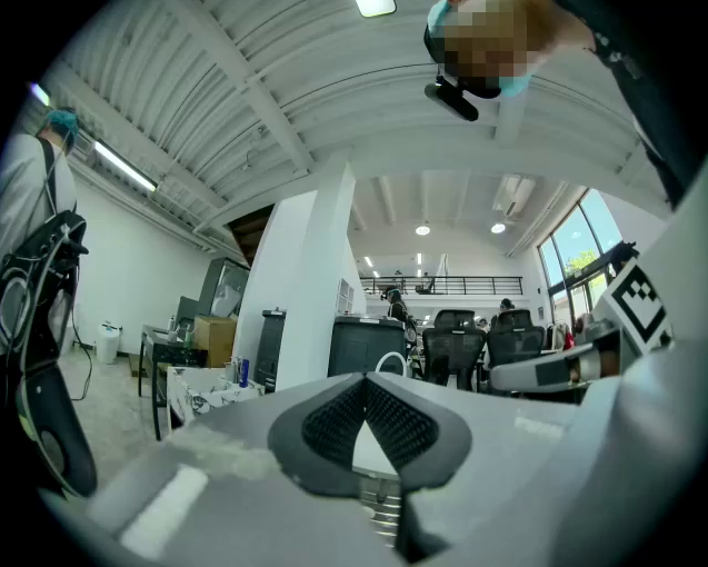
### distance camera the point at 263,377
1220 mm

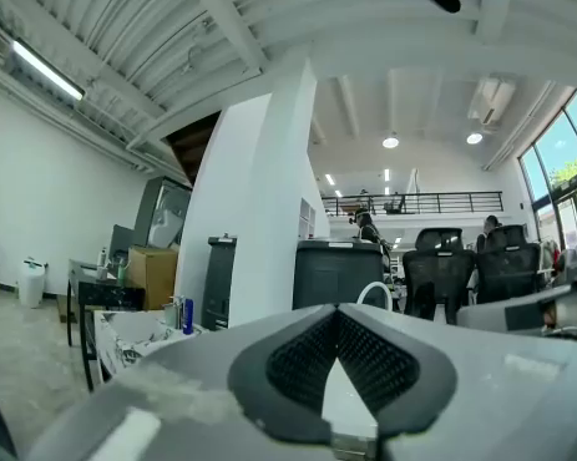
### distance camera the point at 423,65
800 mm

